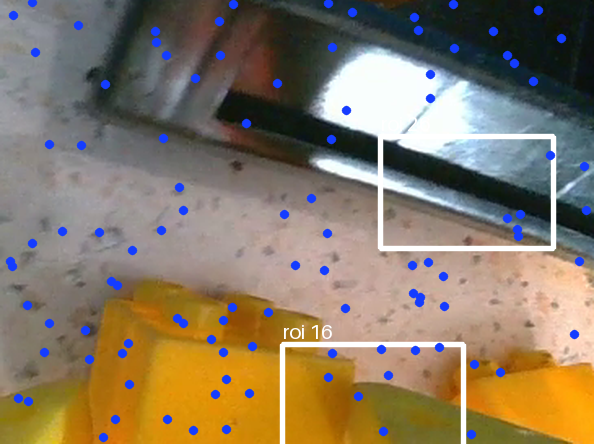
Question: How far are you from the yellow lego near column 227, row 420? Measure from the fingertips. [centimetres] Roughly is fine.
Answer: 1 cm, roughly.

